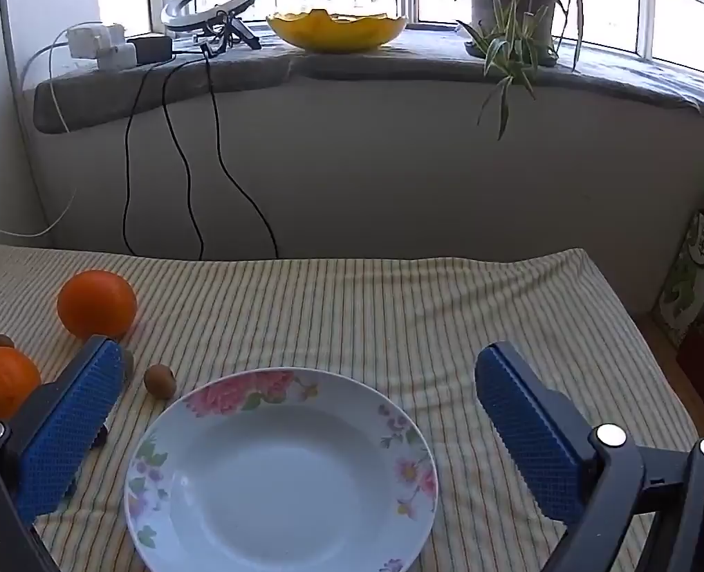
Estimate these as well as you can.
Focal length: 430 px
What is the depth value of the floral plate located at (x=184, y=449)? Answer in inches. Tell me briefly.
The camera is separated from the floral plate located at (x=184, y=449) by 10in.
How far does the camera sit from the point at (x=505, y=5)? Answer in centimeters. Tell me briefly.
Along the camera's viewing axis, the point at (x=505, y=5) is 39cm out.
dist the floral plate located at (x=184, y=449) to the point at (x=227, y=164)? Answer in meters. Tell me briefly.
The distance of the floral plate located at (x=184, y=449) from the point at (x=227, y=164) is about 0.40m.
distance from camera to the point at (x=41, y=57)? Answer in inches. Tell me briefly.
The point at (x=41, y=57) is at a depth of 19in.
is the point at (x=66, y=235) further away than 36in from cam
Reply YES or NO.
NO
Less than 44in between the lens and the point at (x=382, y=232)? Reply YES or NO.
YES
